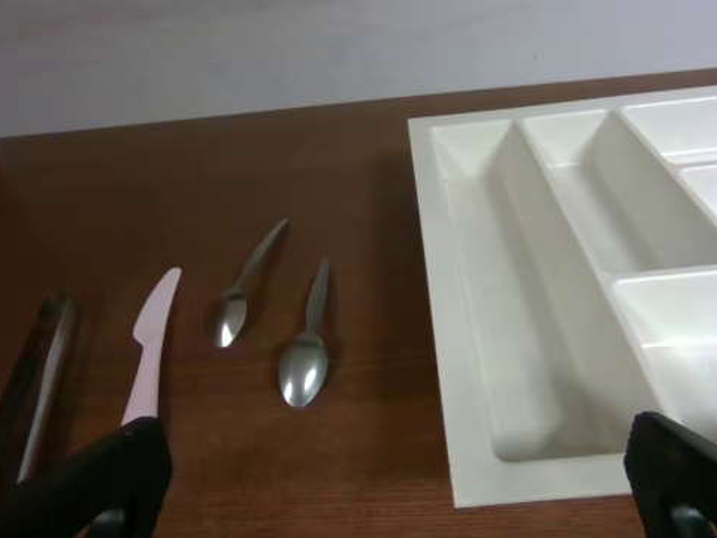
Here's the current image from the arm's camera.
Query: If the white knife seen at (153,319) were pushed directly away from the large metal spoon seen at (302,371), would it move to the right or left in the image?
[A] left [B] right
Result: A
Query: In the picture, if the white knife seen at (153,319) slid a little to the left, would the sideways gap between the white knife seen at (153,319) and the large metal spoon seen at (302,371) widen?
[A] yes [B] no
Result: A
